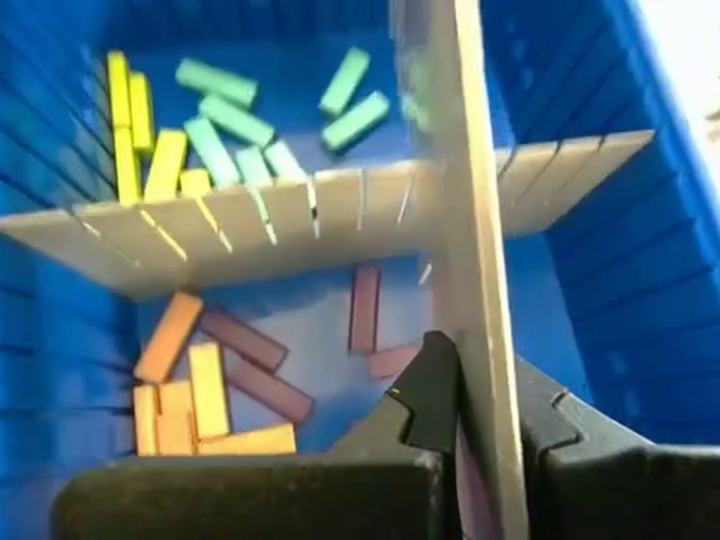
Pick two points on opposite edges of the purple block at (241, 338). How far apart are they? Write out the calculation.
True size: about 7.7 cm
Opposite edges: (202, 315), (281, 362)
Size in pixels = sqrt((281 - 202)^2 + (362 - 315)^2) = 92 px
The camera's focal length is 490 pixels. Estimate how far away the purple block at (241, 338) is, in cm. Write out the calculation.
Depth = focal length * true size / size in pixels = 490 * 7.7 / 92 = 41.0 cm
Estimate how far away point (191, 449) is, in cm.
36.6
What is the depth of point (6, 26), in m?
0.296
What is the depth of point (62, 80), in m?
0.354
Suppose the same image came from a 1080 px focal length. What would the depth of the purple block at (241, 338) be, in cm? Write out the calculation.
Depth = focal length * true size / size in pixels = 1080 * 7.7 / 92 = 90.4 cm
